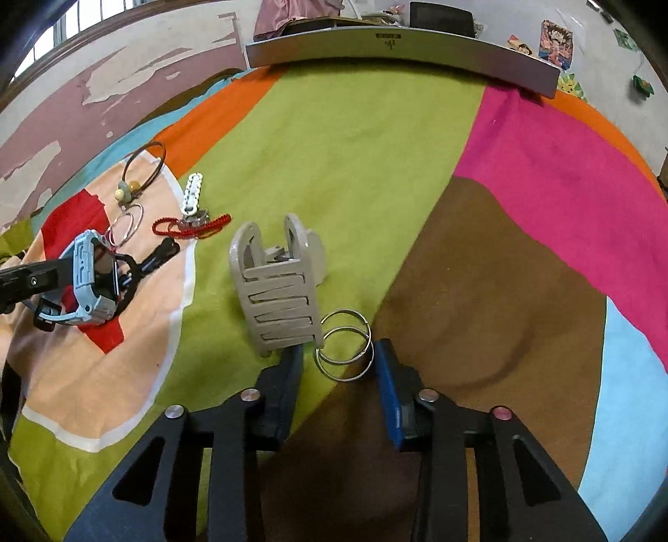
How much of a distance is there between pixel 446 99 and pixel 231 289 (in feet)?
0.698

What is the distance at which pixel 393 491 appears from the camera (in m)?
0.071

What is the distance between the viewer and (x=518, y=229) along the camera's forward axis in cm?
12.4

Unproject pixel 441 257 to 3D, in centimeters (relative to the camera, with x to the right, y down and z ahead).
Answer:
(5.5, -1.2, 12.5)

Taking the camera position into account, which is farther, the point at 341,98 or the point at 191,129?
the point at 191,129

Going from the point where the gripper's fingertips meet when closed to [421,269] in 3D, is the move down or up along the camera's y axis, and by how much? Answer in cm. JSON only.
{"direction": "up", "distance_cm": 4.2}

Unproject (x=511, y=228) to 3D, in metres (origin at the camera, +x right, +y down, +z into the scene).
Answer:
(0.105, -0.031, 0.125)

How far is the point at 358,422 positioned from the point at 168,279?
138 mm

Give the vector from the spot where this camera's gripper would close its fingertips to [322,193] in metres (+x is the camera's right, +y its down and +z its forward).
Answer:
(-0.009, -0.094, 0.031)

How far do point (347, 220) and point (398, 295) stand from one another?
0.184 ft

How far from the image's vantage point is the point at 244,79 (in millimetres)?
242

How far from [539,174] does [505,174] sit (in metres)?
0.031

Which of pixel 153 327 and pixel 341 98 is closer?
pixel 153 327

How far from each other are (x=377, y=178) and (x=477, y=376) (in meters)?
0.128

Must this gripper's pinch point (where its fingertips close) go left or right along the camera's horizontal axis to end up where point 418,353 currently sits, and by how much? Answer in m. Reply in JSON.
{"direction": "right", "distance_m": 0.035}

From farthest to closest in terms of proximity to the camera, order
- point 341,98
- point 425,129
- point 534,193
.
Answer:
point 341,98, point 425,129, point 534,193

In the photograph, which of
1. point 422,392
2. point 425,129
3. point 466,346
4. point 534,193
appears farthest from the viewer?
point 425,129

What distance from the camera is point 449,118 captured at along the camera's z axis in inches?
5.93

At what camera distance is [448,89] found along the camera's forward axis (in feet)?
0.509

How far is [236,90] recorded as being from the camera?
0.233 metres

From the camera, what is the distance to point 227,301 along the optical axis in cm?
13.2

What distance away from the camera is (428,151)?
150mm

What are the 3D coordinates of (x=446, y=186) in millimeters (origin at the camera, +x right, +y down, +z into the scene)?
(69, -59, 141)

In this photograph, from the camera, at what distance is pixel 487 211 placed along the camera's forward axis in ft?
0.422

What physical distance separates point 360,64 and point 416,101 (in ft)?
0.291

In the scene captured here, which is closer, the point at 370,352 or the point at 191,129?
the point at 370,352

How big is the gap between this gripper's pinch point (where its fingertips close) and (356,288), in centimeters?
3.4
